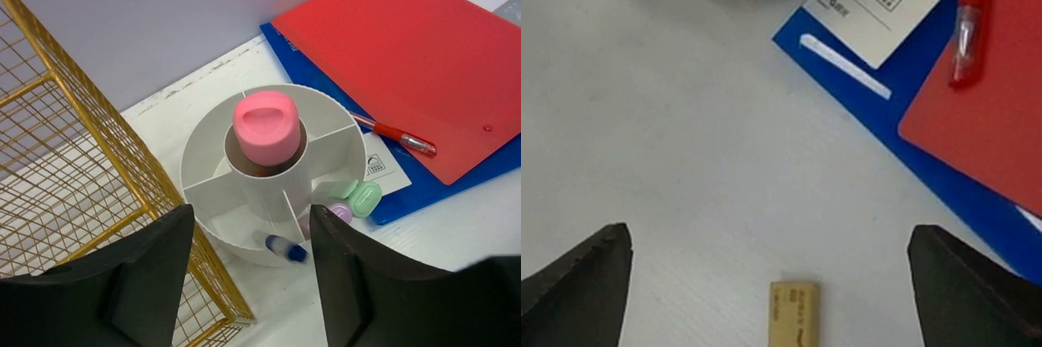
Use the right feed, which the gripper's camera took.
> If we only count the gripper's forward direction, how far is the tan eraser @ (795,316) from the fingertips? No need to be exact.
Approx. 6 cm.
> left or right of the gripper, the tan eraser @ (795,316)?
Right.
